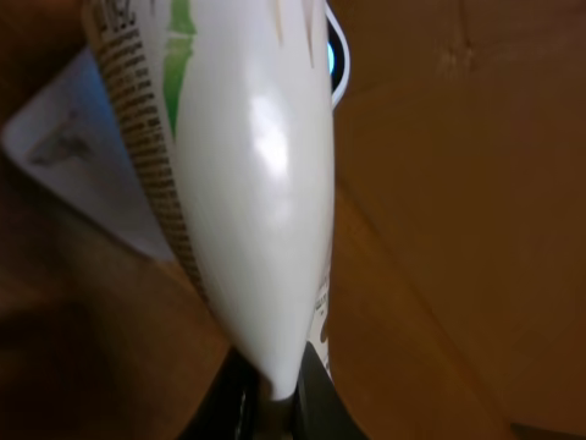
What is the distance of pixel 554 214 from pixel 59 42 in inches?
14.02

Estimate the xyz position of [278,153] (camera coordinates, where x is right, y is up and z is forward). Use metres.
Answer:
(-0.002, 0.011, 0.065)

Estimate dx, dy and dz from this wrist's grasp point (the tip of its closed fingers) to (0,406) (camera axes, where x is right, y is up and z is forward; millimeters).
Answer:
(-98, -31, 39)

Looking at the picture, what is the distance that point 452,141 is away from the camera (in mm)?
301

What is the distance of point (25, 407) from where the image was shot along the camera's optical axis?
13.9 cm

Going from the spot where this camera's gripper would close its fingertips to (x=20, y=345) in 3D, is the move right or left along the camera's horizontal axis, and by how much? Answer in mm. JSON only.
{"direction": "left", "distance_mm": 96}

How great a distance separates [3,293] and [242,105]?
13.4 centimetres

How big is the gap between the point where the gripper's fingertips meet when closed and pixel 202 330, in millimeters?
123

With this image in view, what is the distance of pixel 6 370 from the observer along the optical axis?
5.38 inches

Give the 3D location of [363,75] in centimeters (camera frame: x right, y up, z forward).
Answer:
(4.9, 10.1, 27.8)

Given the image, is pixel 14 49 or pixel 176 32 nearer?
pixel 176 32

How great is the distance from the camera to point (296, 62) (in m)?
0.066

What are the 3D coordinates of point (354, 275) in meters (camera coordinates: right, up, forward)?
(0.052, -0.047, 0.342)

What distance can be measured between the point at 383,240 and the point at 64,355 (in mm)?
307

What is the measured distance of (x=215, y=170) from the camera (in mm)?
63

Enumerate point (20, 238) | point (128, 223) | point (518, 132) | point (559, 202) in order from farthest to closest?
1. point (559, 202)
2. point (518, 132)
3. point (128, 223)
4. point (20, 238)

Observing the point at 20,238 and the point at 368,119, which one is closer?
the point at 20,238

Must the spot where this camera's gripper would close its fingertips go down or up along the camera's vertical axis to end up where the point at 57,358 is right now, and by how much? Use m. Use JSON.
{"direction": "down", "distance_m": 0.020}

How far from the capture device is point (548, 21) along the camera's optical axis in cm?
22.7

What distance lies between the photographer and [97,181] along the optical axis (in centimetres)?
15.6

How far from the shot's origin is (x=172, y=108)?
0.062 metres

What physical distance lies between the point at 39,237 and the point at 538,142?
1.013ft

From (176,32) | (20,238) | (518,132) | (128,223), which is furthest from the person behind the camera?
(518,132)

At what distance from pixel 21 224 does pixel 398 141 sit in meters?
0.259

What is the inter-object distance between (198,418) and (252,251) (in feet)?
0.089

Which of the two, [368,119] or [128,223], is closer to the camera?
[128,223]

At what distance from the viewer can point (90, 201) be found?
0.522 ft
